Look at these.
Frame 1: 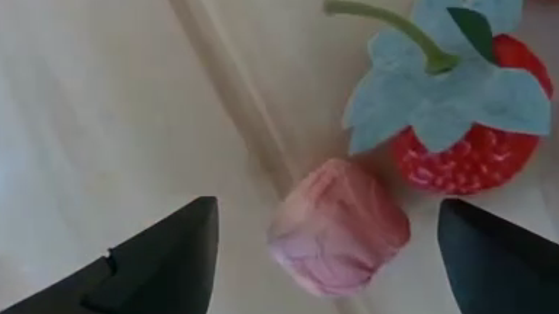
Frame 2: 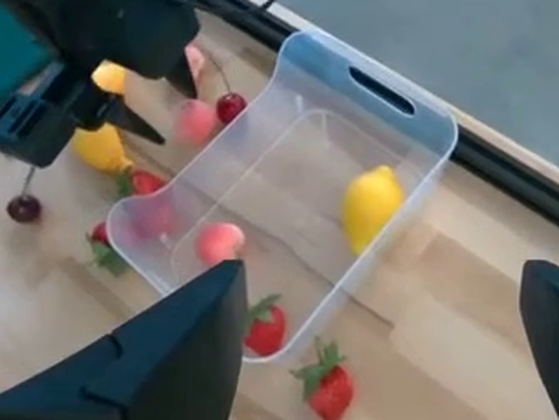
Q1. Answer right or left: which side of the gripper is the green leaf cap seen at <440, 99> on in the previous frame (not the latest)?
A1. right

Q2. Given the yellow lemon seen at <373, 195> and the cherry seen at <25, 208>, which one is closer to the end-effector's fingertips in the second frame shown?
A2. yellow lemon

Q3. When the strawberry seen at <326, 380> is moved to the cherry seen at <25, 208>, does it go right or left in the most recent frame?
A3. left

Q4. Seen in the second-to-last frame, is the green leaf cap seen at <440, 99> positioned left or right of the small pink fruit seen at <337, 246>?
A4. right

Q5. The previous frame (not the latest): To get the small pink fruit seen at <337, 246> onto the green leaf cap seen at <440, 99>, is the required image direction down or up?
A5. up

